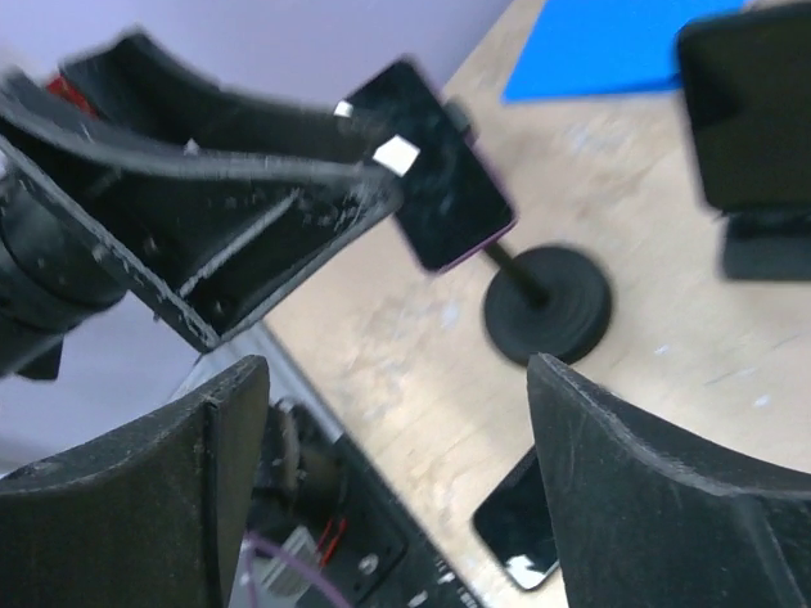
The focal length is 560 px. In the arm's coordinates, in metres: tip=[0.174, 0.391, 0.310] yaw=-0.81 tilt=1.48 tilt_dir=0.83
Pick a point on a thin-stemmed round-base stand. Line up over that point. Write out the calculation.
Thin-stemmed round-base stand: at (550, 296)
Going straight down, the gripper lands at: (658, 536)
Gap right in the picture ≈ -0.037 m
Gap up in the picture ≈ 0.186 m
Picture right, in the arm's axes = (cos(yaw), sin(yaw)) = (cos(-0.81), sin(-0.81)) = (0.689, -0.724)
Picture up, in the arm's axes = (-sin(yaw), cos(yaw)) = (0.724, 0.689)
Move = gap right × picture right + gap up × picture up = -0.037 × (0.689, -0.724) + 0.186 × (0.724, 0.689) = (0.109, 0.155) m
Goal = tip + move = (0.174, 0.391) + (0.109, 0.155) = (0.283, 0.546) m
Distance to move = √(0.109² + 0.155²) = 0.189 m
Lined up before the move (within 0.02 m)? 0.189 ≥ 0.02, so no
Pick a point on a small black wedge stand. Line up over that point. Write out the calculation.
Small black wedge stand: at (755, 55)
Going straight down, the gripper lands at: (658, 536)
Gap right in the picture ≈ 0.130 m
Gap up in the picture ≈ 0.194 m
Picture right, in the arm's axes = (cos(yaw), sin(yaw)) = (cos(-0.81), sin(-0.81)) = (0.689, -0.724)
Picture up, in the arm's axes = (-sin(yaw), cos(yaw)) = (0.724, 0.689)
Move = gap right × picture right + gap up × picture up = 0.130 × (0.689, -0.724) + 0.194 × (0.724, 0.689) = (0.230, 0.040) m
Goal = tip + move = (0.174, 0.391) + (0.230, 0.040) = (0.404, 0.431) m
Distance to move = √(0.230² + 0.040²) = 0.233 m
Lined up before the move (within 0.02 m)? 0.233 ≥ 0.02, so no
